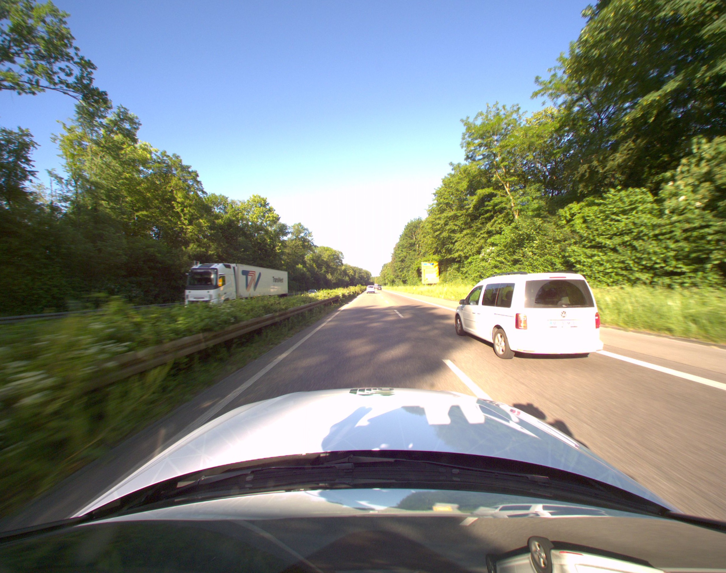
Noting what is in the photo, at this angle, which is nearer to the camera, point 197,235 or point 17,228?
point 17,228

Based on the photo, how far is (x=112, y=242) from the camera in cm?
2060

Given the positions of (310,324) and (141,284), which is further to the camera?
(141,284)

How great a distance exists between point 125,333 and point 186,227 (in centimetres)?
3887

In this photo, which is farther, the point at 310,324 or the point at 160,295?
the point at 160,295

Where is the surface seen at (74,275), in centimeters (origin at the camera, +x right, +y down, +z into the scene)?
(-1961, -62, 1811)

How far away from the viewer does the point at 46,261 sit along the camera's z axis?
16148 millimetres

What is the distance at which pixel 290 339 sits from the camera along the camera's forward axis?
8001 millimetres

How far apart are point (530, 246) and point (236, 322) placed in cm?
2203

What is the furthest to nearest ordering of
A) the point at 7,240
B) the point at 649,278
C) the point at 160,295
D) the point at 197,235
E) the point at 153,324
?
the point at 197,235, the point at 160,295, the point at 7,240, the point at 649,278, the point at 153,324

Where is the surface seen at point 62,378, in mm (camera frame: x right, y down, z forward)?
(-2591, 783, 2306)

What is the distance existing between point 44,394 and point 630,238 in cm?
1799

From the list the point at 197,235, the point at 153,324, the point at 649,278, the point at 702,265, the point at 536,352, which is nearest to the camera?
the point at 153,324

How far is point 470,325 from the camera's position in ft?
24.5

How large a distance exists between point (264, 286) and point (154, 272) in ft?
30.4

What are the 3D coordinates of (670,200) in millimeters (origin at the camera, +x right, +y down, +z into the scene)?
(11860, -3264, 10658)

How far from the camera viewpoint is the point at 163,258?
25.0 metres

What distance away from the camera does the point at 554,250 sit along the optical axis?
18.2 m

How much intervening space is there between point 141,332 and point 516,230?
22749 millimetres

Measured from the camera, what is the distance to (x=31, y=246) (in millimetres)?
16138

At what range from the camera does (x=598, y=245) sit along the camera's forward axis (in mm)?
14526

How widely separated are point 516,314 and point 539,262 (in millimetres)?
17231

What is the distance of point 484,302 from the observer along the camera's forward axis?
6.85m
